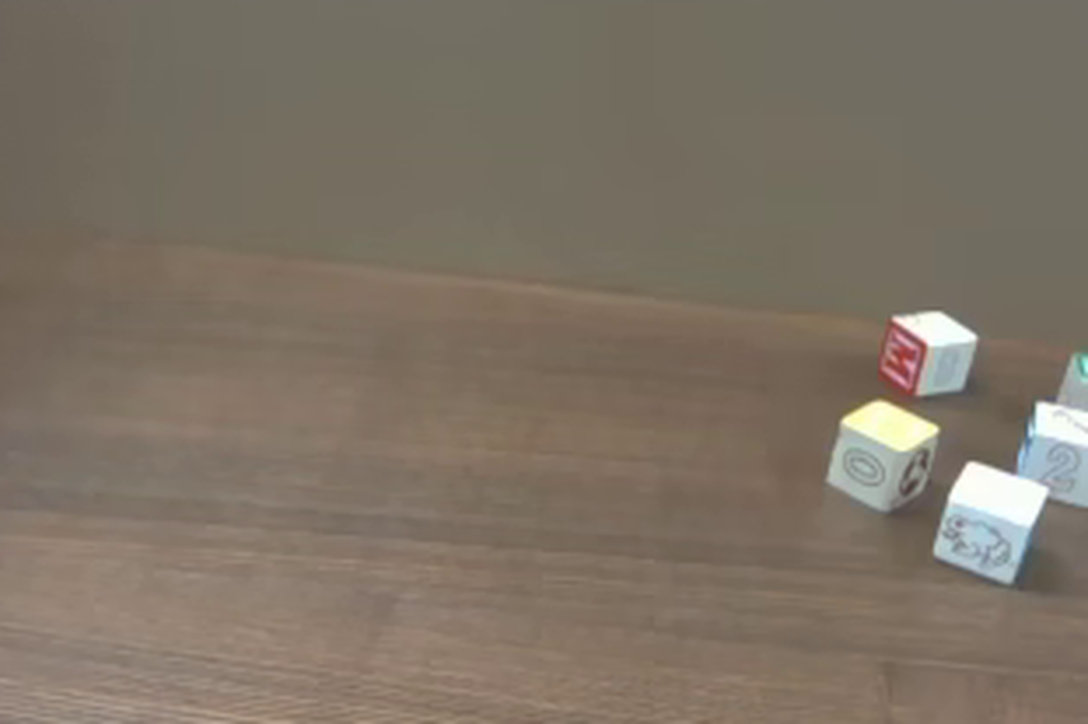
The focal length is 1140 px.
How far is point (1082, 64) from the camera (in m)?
0.542
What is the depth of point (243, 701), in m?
0.339
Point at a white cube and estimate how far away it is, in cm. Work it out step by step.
Pixel: (998, 501)
Endpoints: (970, 567), (1006, 476)
Span in pixels = sqrt((1006 - 970)**2 + (567 - 476)**2) = 98 px
Actual span ~ 3.6 cm
Distance from the camera = focal length * actual span / span in pixels = 1140 * 3.6 / 98 = 41.9 cm
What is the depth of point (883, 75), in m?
0.555
